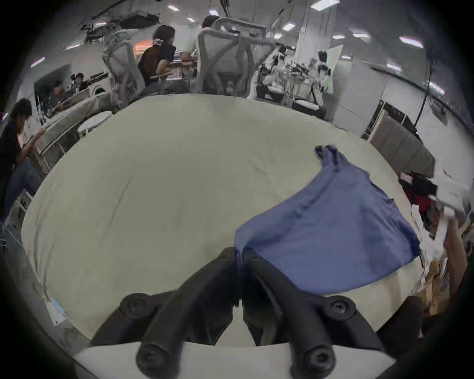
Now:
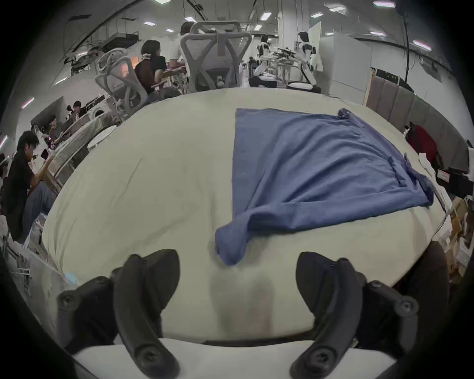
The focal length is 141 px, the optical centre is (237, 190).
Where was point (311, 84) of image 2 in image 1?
[318, 105]
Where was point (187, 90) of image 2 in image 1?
[193, 89]
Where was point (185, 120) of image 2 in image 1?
[185, 134]
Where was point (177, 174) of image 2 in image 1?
[171, 227]
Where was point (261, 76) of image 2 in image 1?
[269, 86]
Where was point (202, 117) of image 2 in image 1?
[205, 134]
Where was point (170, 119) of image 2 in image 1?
[169, 127]
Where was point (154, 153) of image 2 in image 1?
[143, 180]
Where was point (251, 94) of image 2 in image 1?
[261, 112]
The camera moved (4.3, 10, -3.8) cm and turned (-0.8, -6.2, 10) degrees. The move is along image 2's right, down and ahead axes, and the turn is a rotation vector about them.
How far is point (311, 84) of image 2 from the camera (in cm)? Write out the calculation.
In image 1: (318, 105)
Lens distortion: too large to triangulate
Estimated depth ≈ 206.3 cm
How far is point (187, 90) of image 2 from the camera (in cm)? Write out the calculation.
In image 1: (193, 89)
Lens distortion: too large to triangulate
Estimated depth ≈ 98.1 cm
